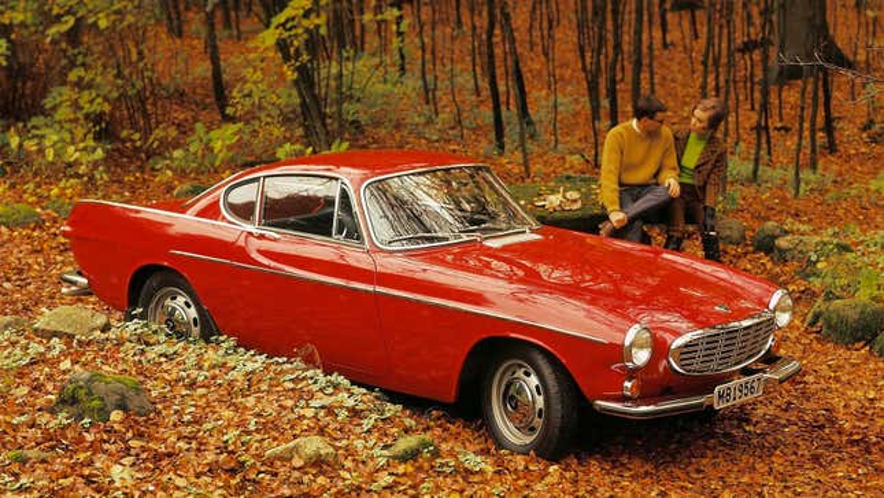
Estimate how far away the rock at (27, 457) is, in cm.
534.8
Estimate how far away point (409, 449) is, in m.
5.832
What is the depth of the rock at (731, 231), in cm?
1198.4
